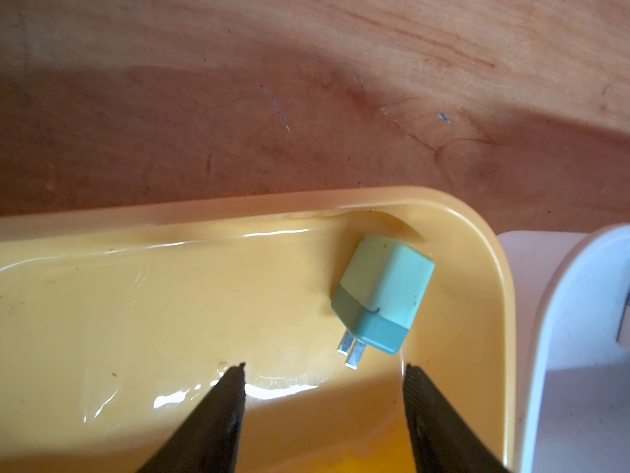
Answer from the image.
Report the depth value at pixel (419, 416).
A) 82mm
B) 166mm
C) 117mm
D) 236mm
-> A) 82mm
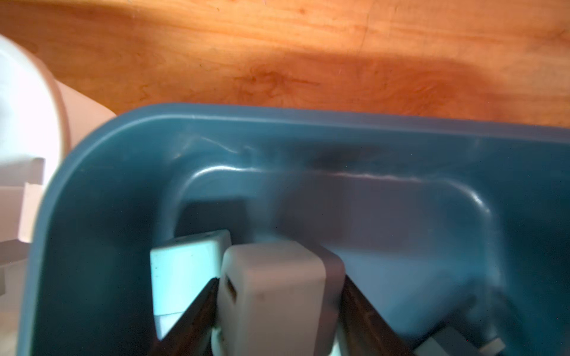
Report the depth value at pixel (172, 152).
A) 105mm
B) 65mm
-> A) 105mm
